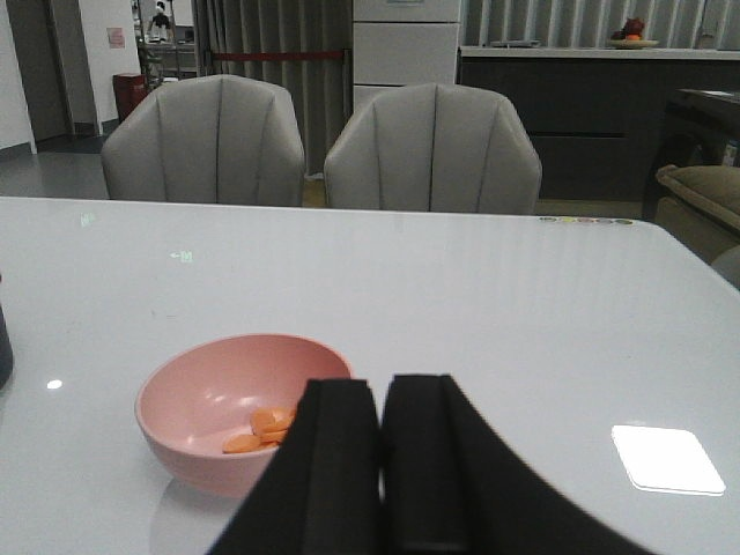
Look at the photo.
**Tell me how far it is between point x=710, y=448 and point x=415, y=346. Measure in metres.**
0.239

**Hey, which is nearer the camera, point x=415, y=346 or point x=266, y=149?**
point x=415, y=346

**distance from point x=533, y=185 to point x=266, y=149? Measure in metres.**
0.620

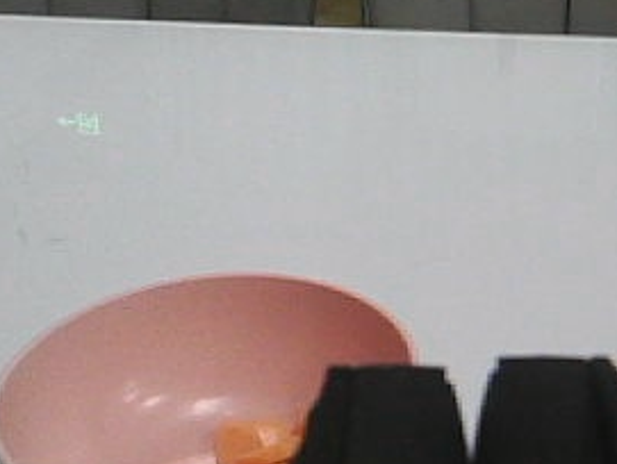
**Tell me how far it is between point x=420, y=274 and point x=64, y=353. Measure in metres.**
0.202

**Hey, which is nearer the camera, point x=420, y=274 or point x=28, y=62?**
point x=420, y=274

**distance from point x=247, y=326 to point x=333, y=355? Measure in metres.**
0.037

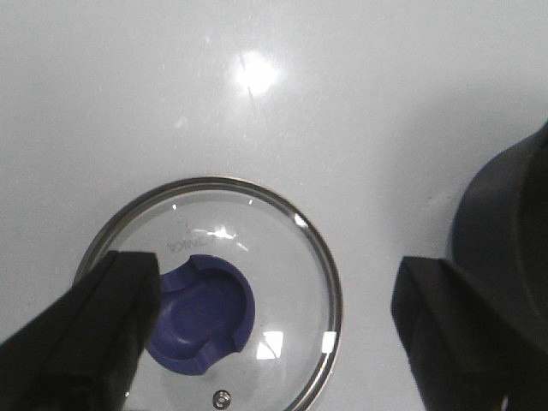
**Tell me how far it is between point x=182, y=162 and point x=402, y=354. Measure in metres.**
0.198

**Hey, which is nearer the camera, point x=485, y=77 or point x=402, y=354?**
point x=402, y=354

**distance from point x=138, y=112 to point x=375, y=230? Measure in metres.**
0.192

